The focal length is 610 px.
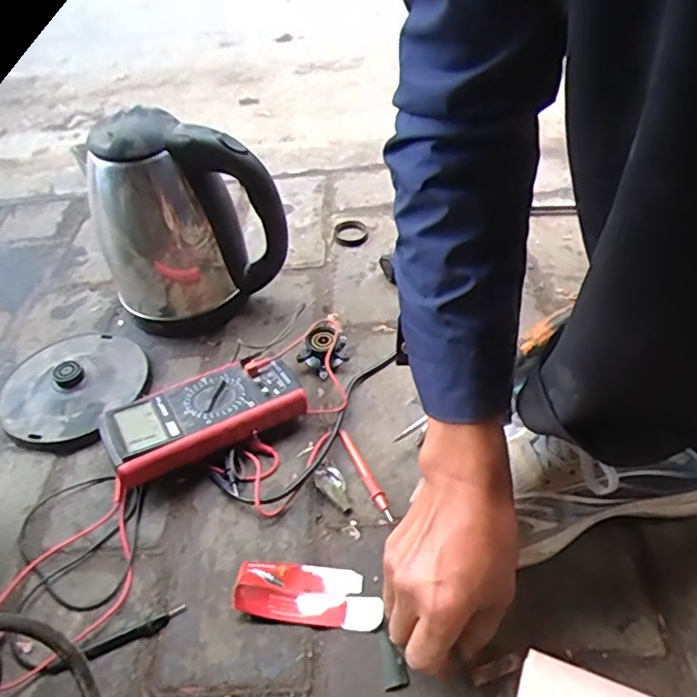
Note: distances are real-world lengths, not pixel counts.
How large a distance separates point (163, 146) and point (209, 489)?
328 mm

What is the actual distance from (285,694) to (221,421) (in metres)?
0.226

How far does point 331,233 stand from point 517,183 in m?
0.461

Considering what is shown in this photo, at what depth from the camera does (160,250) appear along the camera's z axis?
72.6 centimetres

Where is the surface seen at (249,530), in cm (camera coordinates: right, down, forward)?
(-8.5, 15.6, 51.9)

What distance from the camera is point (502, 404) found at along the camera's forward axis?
0.409 m

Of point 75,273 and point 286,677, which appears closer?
point 286,677

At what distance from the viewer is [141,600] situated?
487 millimetres

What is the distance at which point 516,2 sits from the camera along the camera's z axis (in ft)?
0.909

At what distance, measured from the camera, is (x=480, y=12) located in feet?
0.944

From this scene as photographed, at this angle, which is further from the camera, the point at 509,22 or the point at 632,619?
the point at 632,619

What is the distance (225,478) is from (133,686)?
17.5cm

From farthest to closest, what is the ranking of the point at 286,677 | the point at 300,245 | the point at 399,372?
the point at 300,245
the point at 399,372
the point at 286,677

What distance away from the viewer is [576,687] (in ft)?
0.873

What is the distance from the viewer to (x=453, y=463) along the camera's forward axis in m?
0.401

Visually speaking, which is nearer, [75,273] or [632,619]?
[632,619]

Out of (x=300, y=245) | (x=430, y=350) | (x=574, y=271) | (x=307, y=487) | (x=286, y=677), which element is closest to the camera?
(x=430, y=350)

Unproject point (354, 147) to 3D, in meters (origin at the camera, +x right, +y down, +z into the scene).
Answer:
(0.011, -0.338, 1.019)

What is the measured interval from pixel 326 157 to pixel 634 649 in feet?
2.667

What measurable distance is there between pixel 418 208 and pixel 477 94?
0.073 m

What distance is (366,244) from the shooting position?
0.800 meters

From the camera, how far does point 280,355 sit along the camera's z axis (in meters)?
0.618

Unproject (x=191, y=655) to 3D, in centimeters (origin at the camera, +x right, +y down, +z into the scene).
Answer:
(-11.7, 22.8, 45.1)
